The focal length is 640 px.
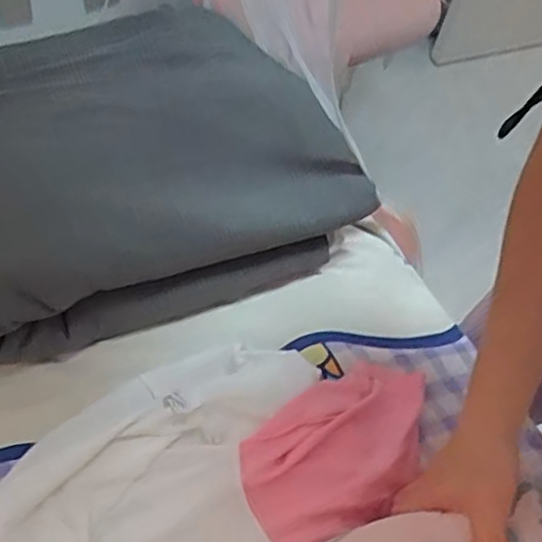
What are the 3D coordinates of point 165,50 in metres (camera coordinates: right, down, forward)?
(-0.124, -0.253, 0.770)

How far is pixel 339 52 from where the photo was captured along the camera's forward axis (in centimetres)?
132.6

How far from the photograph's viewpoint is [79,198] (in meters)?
0.595

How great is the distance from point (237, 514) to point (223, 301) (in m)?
0.237

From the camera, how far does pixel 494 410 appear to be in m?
0.473

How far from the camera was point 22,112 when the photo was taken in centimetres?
65.6

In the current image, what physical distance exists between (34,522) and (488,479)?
1.163 ft

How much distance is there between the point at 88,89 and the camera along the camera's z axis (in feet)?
2.234

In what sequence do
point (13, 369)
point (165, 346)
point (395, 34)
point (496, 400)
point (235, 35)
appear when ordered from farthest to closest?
point (395, 34) > point (235, 35) > point (165, 346) > point (13, 369) > point (496, 400)

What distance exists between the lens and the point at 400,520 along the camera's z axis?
50.3cm

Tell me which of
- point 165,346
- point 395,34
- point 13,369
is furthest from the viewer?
point 395,34

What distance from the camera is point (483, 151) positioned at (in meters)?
2.184

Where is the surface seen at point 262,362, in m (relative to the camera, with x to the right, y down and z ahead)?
(-0.009, 0.090, 0.627)

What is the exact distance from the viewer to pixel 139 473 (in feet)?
1.756

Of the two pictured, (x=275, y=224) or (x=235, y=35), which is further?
(x=235, y=35)

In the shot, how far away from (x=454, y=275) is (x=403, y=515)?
1.134 metres

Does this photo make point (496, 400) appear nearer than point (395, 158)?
Yes

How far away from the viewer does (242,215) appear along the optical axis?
0.647m

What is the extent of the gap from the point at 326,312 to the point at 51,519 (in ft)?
1.285

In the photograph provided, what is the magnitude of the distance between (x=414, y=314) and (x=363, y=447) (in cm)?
25.1

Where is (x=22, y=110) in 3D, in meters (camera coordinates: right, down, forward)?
(-0.256, -0.164, 0.659)

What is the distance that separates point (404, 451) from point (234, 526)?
0.562 ft

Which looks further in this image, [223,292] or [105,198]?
[223,292]
